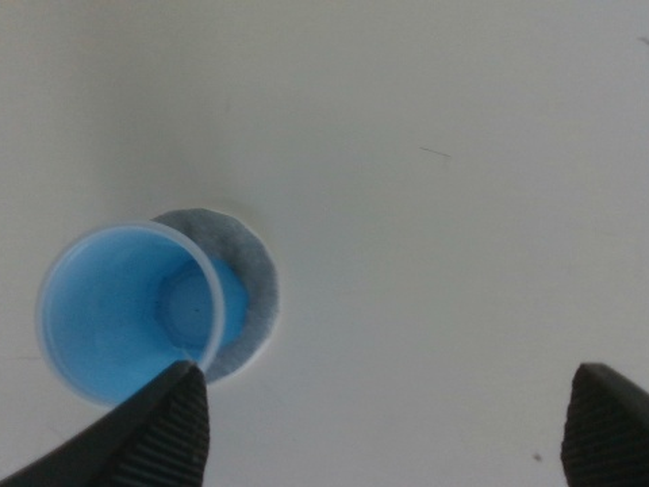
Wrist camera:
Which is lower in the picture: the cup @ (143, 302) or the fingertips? The fingertips.
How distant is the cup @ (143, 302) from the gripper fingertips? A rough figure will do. 8 in.
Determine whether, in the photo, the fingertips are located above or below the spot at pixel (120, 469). Above.
